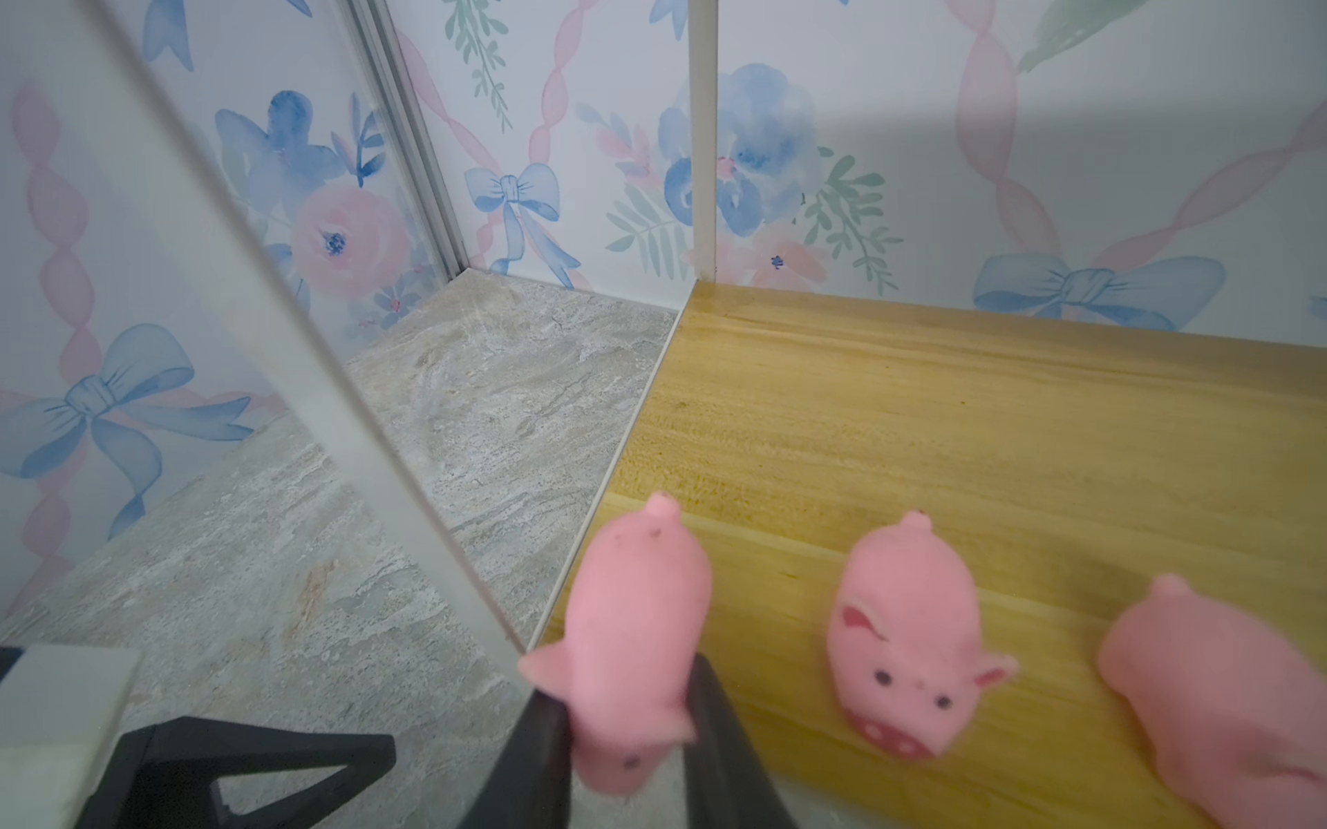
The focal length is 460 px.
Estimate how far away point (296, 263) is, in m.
0.51
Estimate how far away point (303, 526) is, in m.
0.37
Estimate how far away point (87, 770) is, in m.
0.10
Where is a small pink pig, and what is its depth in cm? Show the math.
Pixel: (615, 669)
Endpoints: (550, 695), (708, 606)
Apparent size = sqrt((708 - 550)^2 + (695 - 606)^2) = 181 px
Physical size: about 3.1 cm
Distance = focal length * physical size / apparent size = 460 * 3.1 / 181 = 7.9 cm
